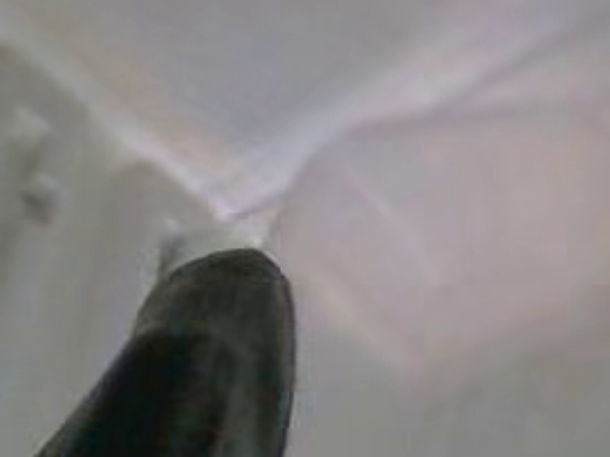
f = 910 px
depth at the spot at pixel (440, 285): 420 mm
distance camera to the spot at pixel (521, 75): 336 mm
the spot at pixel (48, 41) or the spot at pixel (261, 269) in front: the spot at pixel (261, 269)
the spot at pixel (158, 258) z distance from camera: 342 mm
